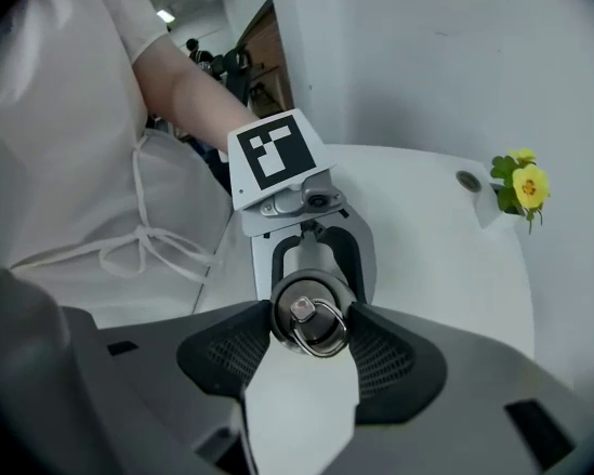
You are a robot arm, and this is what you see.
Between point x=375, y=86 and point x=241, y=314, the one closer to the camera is point x=241, y=314.
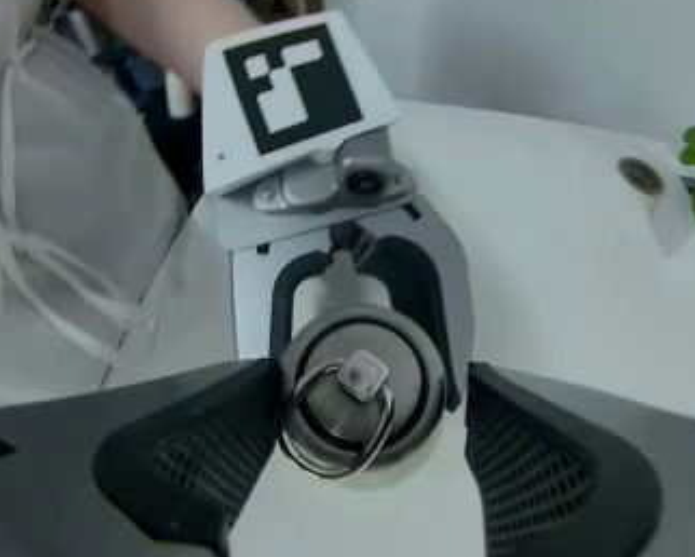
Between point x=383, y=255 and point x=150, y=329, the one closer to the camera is point x=383, y=255.
